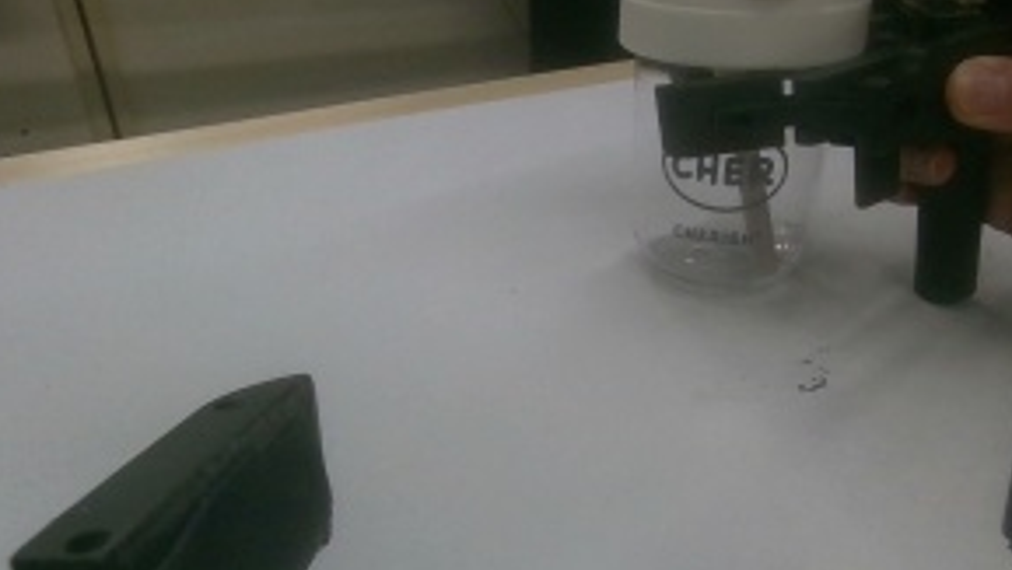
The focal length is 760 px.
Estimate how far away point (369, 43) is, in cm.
160.3
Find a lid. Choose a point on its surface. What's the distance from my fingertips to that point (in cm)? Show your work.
Where the fingertips would meet: pixel (656, 407), depth: about 11.4 cm
Lid: pixel (737, 1), depth: about 23.0 cm
Forward = object depth - fingertip depth = 23.0 - 11.4 = 11.6 cm
Right of the fingertips: about 3.4 cm
Down from the fingertips: about -11.6 cm
Straight-line distance = sqrt(forward^2 + right^2 + down^2) = sqrt(11.6^2 + 3.4^2 + (-11.6)^2) = 16.8 cm
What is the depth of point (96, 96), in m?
1.284
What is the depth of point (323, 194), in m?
0.349
